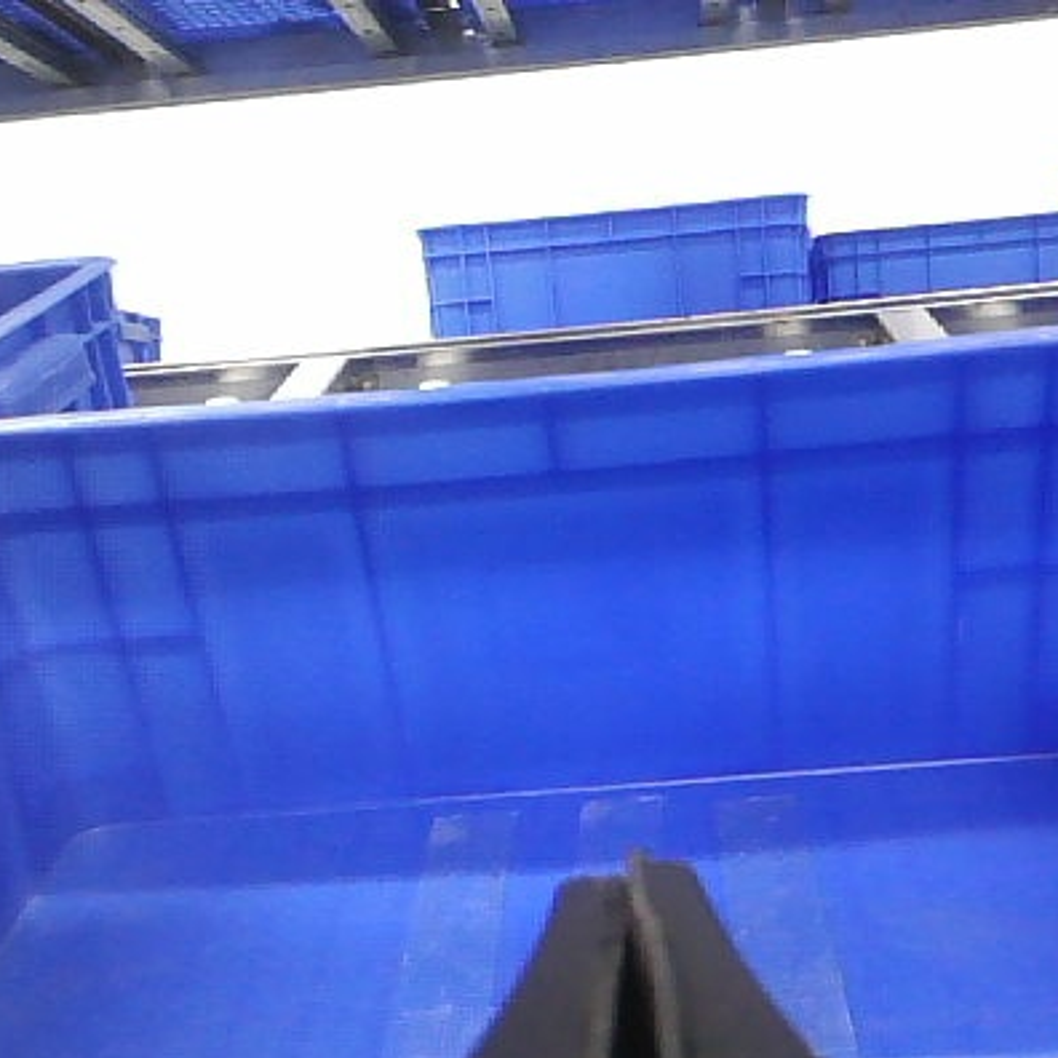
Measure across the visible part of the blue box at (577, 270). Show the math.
True span ≈ 42.7 cm
Opposite edges: (428, 285), (808, 248)
Apparent span = √((808 - 428)² + (285 - 248)²) = 382 px
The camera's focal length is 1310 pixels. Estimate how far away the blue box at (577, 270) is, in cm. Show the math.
Distance from the camera = focal length · true span / apparent span = 1310 · 42.7 / 382 = 146.4 cm
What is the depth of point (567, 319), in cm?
148.6
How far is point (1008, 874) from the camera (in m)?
0.436
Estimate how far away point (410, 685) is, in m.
0.479
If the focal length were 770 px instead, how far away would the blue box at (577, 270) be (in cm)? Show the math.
Distance from the camera = focal length · true span / apparent span = 770 · 42.7 / 382 = 86.1 cm
